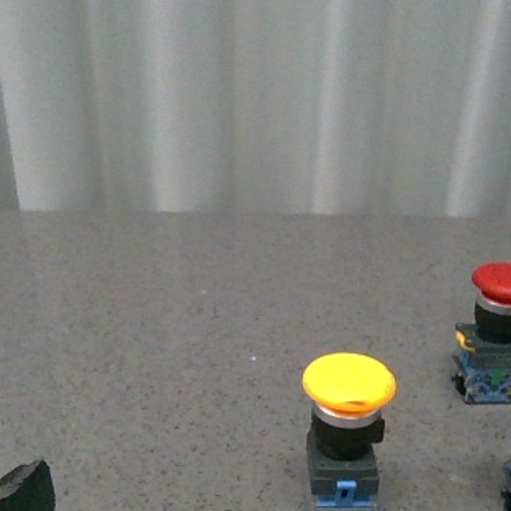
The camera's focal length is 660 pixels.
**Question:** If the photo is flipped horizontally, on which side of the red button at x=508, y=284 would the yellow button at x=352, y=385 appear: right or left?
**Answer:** Right.

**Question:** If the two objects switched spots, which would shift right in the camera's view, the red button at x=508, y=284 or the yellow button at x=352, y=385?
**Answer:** The yellow button.

